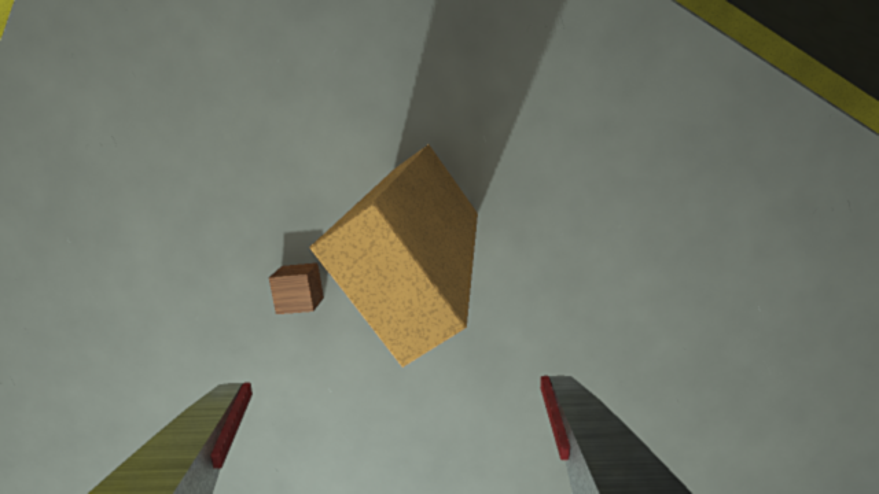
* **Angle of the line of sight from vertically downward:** 16 degrees
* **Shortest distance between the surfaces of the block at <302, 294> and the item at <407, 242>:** 4 inches
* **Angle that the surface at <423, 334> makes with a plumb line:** 90 degrees
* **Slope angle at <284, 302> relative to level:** 0 degrees
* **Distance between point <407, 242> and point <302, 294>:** 9 inches
